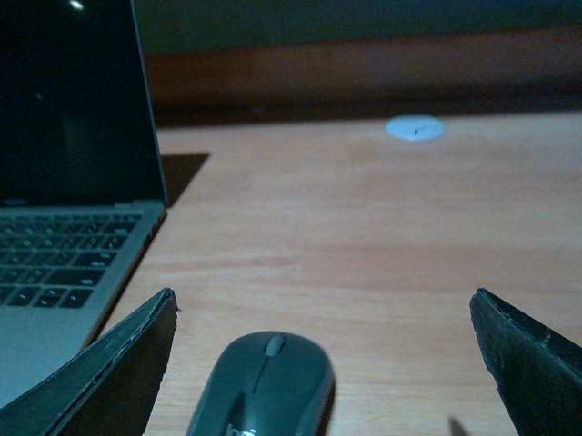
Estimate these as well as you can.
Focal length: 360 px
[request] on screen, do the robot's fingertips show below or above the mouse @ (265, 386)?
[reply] Above
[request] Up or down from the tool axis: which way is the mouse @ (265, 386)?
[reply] Down
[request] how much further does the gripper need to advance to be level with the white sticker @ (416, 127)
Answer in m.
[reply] Approx. 0.364m
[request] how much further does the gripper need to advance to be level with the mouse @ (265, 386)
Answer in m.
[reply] Approx. 0.021m
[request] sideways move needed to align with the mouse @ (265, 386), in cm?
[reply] 1.9cm left
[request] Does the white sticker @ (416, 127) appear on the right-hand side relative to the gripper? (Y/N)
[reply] Y
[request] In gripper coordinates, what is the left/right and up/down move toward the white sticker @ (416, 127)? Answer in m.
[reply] 0.143m right / 0.050m down
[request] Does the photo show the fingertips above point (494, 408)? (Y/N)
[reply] Y
